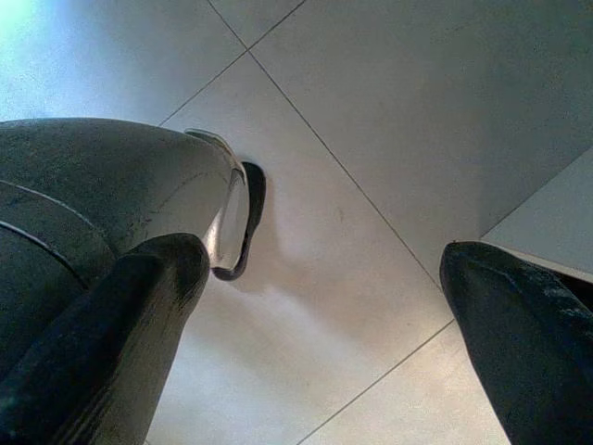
Prompt: Roughly how far is the tiled floor @ (371, 139) from pixel (163, 27) in the actual scene? Tell me briefly.
Response: Approximately 361 mm.

Prompt: Next: depth of pixel (332, 418) minus depth of pixel (84, 247). Tell me briefly.
Response: It's 579 mm deeper.

Prompt: So which is further, the tiled floor @ (371, 139) or pixel (471, 322)? Tell me briefly.
Response: the tiled floor @ (371, 139)

Prompt: depth of pixel (163, 27)
Tell me briefly.
Response: Pixel (163, 27) sits about 564 mm away.

